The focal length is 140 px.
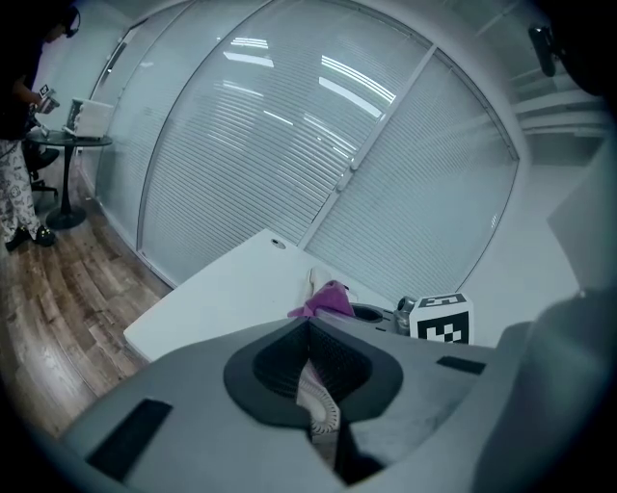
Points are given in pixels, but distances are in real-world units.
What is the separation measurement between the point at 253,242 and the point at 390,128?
2.581 feet

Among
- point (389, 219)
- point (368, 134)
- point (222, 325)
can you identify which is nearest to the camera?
point (222, 325)

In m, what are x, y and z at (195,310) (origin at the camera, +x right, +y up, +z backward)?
(-0.178, -0.101, -0.181)

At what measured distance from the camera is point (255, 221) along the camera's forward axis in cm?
66.5

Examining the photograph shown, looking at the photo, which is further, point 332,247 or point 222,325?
point 332,247

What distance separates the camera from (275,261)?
17.84 inches

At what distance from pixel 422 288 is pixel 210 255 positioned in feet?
4.230

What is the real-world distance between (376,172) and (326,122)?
1.042 feet

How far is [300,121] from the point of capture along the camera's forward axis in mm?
527

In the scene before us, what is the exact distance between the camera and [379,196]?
0.627m

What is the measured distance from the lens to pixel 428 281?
0.758 metres

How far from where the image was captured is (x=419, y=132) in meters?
0.513

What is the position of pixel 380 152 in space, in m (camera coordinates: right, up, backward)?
(0.321, 0.427, -0.563)

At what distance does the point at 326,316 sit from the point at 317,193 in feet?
1.799

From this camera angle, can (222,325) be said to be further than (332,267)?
No

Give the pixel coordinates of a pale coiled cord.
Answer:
[317,405]

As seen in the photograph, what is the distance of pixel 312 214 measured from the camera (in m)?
0.650

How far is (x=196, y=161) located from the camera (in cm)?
57.8
